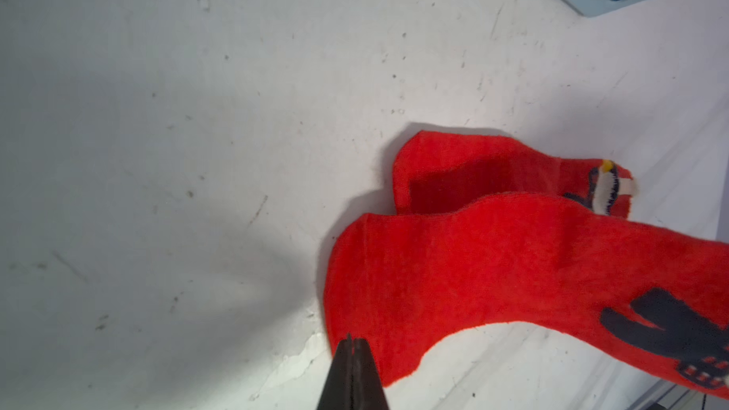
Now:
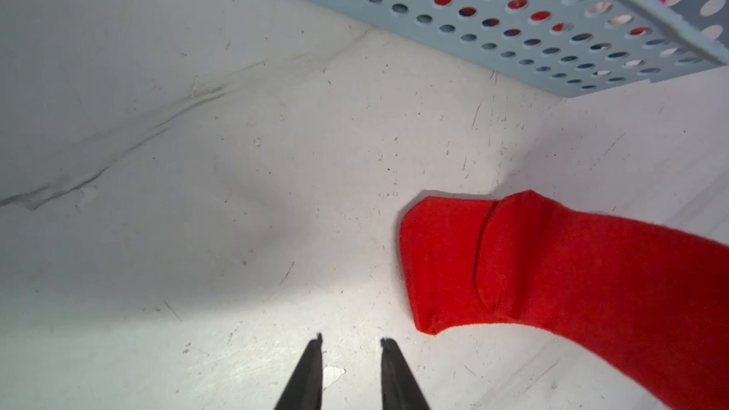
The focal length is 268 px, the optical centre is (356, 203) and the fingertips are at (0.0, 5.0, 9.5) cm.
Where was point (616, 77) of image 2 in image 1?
out of view
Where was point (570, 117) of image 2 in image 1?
[588, 41]
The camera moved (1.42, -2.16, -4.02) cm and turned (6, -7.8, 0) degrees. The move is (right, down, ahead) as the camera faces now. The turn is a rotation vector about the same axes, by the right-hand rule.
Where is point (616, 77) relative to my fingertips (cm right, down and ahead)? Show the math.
Same point in image 1: out of view, so can't triangulate
Estimated depth ≈ 16.9 cm
Right of the camera ≈ 16.5 cm
Down from the camera ≈ -7.5 cm
From the fingertips = (right, down, depth) - fingertips = (16.5, -7.5, 16.9) - (0.0, 5.0, 9.5) = (16.5, -12.5, 7.4) cm
Would the fingertips close on that exact spot? no
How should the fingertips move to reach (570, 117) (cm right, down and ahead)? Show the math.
Same point in image 1: (588, 41)
Lens distortion: small
With the camera's turn undone = (588, 41) rotated by (-6, 7.8, 0) degrees = (643, 58)
Shift in x = 643 - 570 = 73 px
Pixels from centre = 643 - 356 = 287 px
Depth = (focal length * move right - pixels from centre * move ahead) / shift = (268 * 1.42 - 287 * (-4.02)) / 73 = (380.56 - (-1153.74)) / 73 = 1534.3 / 73 = 21.0 cm
Right of the camera ≈ 16.9 cm
Down from the camera ≈ -6.3 cm
From the fingertips = (right, down, depth) - fingertips = (16.9, -6.3, 21.0) - (0.0, 5.0, 9.5) = (16.9, -11.3, 11.5) cm
Would the fingertips close on that exact spot? no
